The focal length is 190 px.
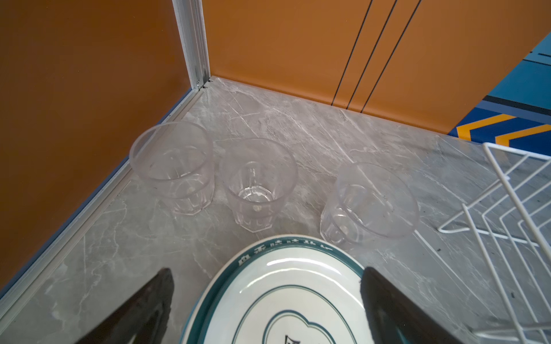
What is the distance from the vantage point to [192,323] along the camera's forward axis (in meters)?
0.162

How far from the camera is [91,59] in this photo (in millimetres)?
254

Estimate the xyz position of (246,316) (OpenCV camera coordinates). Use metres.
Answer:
(-0.020, 0.128, 0.178)

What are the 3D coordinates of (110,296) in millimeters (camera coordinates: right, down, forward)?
(-164, 125, 201)

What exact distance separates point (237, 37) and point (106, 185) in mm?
369

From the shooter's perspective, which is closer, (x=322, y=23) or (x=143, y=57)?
(x=143, y=57)

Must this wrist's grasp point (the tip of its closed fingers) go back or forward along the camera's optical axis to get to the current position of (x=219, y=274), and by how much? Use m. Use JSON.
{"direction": "forward", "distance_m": 0.091}

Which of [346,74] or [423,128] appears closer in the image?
[346,74]

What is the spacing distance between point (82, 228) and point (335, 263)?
1.000 feet

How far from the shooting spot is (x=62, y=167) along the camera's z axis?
0.243 meters

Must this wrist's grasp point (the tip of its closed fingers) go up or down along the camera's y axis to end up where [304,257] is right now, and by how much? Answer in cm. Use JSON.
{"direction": "down", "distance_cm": 3.8}

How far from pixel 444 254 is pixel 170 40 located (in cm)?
57.0

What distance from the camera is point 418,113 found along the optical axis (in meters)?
0.442

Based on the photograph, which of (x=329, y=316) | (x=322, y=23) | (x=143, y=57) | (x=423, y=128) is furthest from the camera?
(x=423, y=128)

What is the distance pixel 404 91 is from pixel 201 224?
0.473 m

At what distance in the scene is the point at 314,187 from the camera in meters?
0.307

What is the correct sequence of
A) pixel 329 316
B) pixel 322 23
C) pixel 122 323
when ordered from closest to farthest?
pixel 122 323, pixel 329 316, pixel 322 23

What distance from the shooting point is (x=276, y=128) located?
380 millimetres

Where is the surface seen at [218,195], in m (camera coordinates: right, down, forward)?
(-0.074, 0.037, 0.283)

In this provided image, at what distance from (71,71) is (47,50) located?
0.089ft

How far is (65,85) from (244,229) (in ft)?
0.894

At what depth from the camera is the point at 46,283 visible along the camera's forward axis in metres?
0.203

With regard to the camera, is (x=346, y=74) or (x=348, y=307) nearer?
(x=348, y=307)

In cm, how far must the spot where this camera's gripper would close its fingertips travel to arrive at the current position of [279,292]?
11.8

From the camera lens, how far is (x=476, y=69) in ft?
1.177

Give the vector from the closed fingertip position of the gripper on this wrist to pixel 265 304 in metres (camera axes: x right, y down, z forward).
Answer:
(-0.002, 0.072, 0.091)

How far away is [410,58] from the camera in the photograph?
0.372 metres
